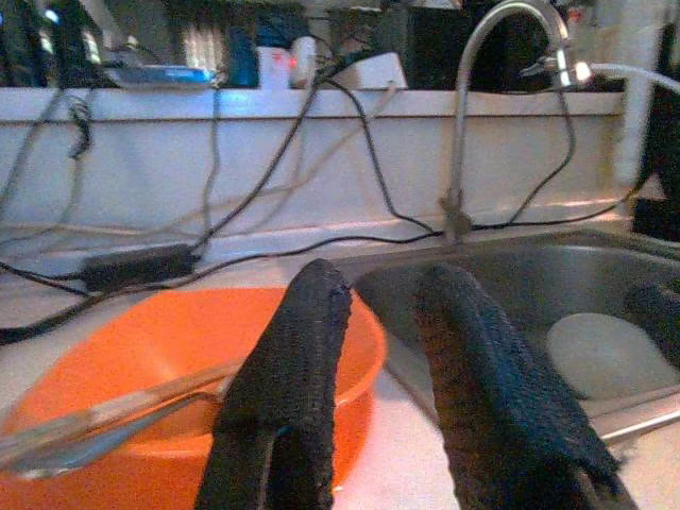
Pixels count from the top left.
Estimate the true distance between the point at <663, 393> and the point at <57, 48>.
27.6 inches.
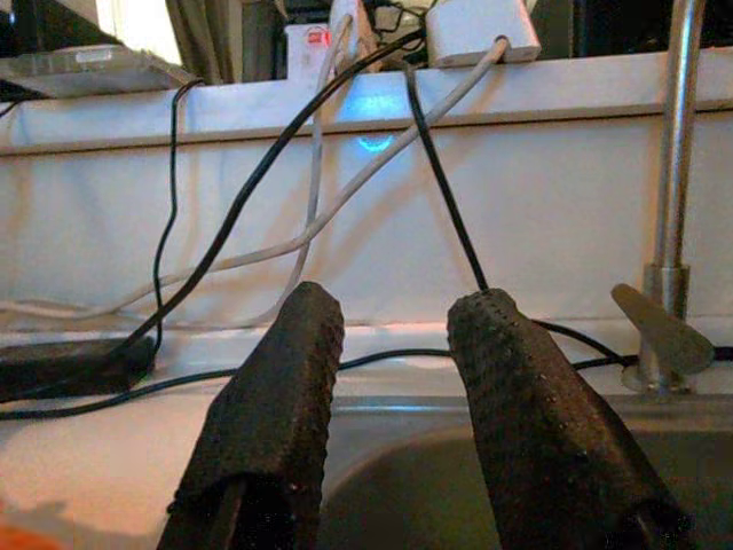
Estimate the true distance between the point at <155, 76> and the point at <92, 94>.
2.5 inches.
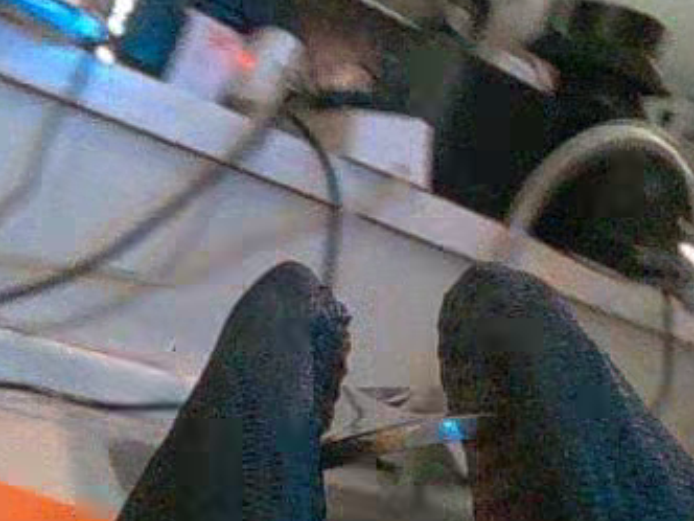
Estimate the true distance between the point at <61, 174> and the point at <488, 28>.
17.5 inches.
